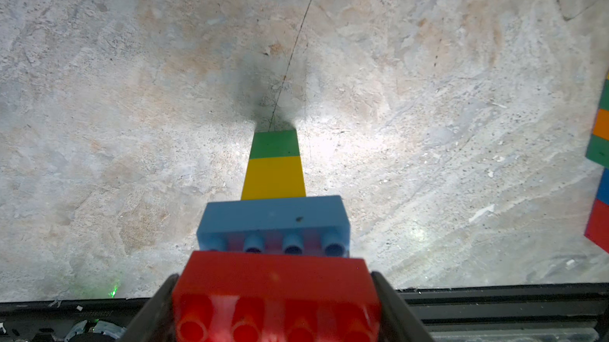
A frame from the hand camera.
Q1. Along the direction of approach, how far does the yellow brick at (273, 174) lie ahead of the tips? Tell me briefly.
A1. 58 millimetres along the approach axis.

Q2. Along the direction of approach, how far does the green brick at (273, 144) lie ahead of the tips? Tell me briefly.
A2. 91 millimetres along the approach axis.

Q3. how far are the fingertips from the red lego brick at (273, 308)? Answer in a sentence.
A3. That's about 19 millimetres.

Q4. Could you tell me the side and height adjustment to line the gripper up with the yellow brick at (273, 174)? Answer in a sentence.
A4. Move 1 millimetre left and 4 millimetres up.

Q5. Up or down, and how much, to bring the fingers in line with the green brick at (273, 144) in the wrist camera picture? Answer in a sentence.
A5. Shift 4 millimetres up to line up.

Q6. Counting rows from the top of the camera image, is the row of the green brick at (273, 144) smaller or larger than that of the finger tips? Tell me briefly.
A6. The row number is smaller for the green brick at (273, 144).

